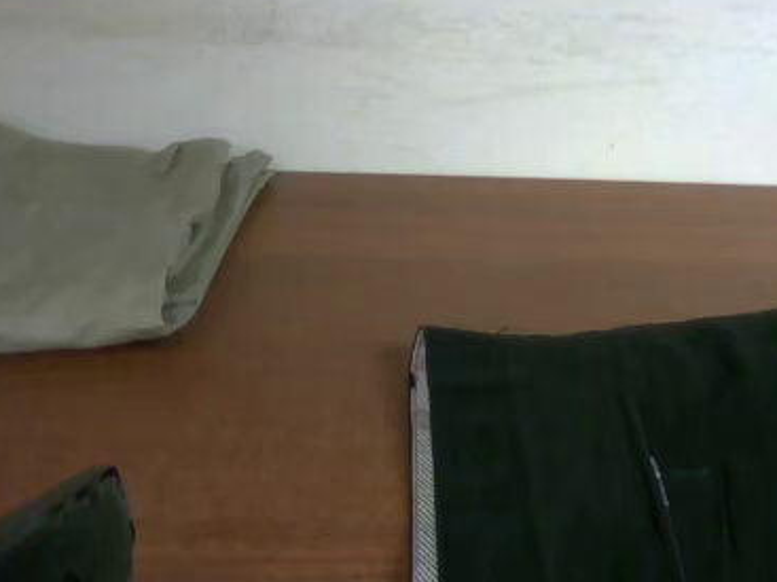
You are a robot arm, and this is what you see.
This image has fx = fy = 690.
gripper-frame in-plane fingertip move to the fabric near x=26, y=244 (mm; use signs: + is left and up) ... (+286, -115)
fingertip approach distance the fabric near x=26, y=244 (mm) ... 327
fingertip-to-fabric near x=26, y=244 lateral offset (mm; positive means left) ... +286
